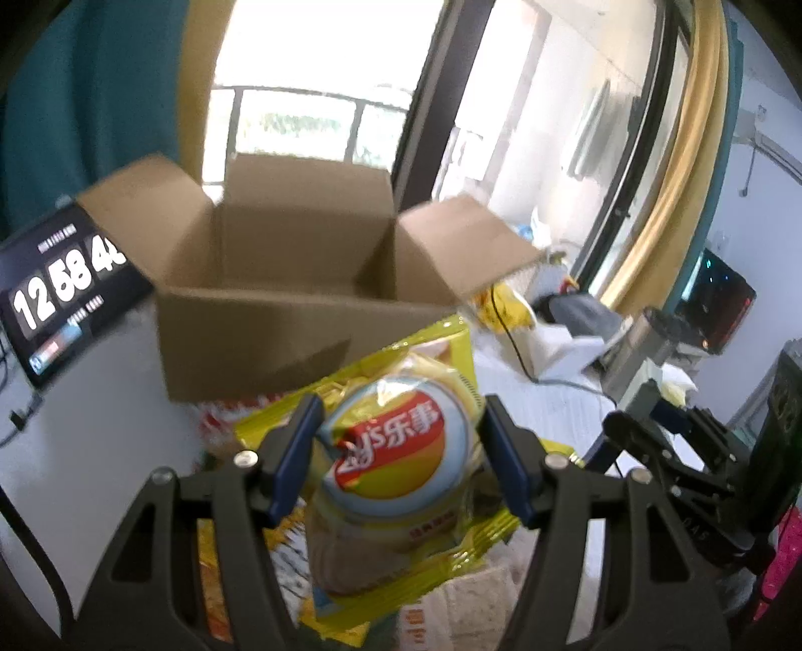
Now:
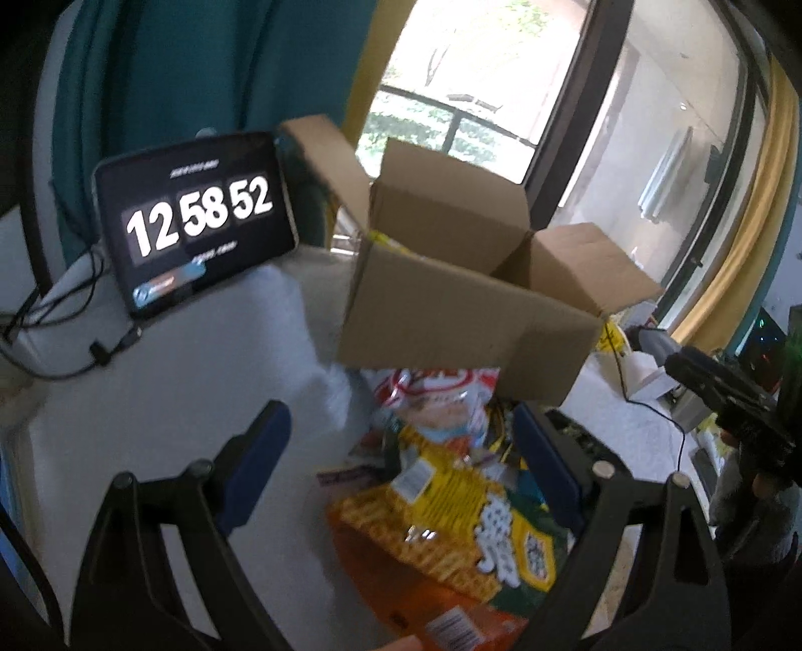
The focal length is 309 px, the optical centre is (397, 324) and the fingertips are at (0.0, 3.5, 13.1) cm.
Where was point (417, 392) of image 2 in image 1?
[231, 423]
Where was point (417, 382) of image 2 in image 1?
[233, 413]
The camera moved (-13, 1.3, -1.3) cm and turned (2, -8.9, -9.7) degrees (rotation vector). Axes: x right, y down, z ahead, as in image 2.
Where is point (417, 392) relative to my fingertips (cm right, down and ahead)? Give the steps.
Match in image 1: (231, 423)
Lens distortion: too large to triangulate
Depth by eye ≈ 22.3 cm
Right of the camera = (x − centre x) × depth / focal length = (417 − 397) × 22.3 / 309 = 1.4 cm
Down from the camera = (y − centre y) × depth / focal length = (392 − 324) × 22.3 / 309 = 4.9 cm
Offset = (right, down, depth) − fingertips = (1.4, 4.9, 22.3) − (0.0, 3.5, 13.1) = (1.4, 1.4, 9.2) cm
Between the fingers? no
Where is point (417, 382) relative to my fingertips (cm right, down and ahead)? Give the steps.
Match in image 1: (233, 413)
Lens distortion: too large to triangulate
Depth by eye ≈ 23.0 cm
Right of the camera = (x − centre x) × depth / focal length = (417 − 397) × 23.0 / 309 = 1.5 cm
Down from the camera = (y − centre y) × depth / focal length = (382 − 324) × 23.0 / 309 = 4.3 cm
Offset = (right, down, depth) − fingertips = (1.5, 4.3, 23.0) − (0.0, 3.5, 13.1) = (1.5, 0.8, 9.9) cm
Between the fingers? no
